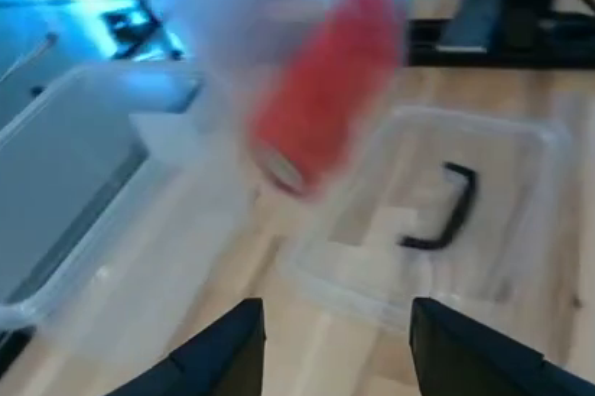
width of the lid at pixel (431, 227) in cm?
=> 19.4
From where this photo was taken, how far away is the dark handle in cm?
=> 41.2
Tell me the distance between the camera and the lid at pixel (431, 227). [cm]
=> 41.4
